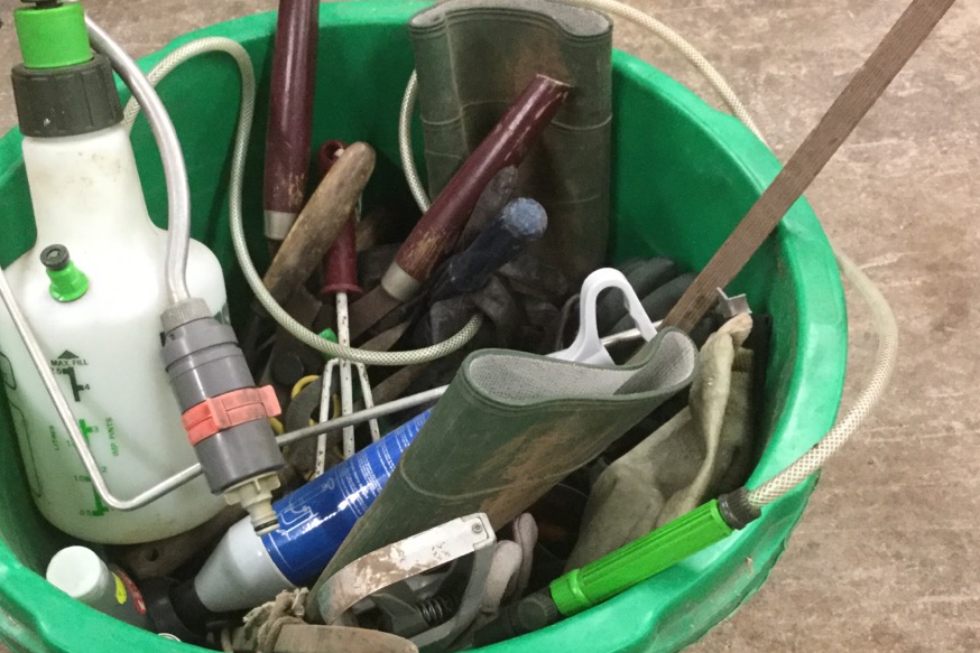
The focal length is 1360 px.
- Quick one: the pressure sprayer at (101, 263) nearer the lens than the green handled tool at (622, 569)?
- No.
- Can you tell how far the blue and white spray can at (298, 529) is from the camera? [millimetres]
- 626mm.
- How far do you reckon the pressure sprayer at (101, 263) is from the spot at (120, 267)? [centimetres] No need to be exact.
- 1cm.
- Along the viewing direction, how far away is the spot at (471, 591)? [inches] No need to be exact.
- 23in.
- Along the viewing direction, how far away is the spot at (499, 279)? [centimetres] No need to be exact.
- 70cm.
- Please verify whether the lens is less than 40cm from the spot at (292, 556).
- No.
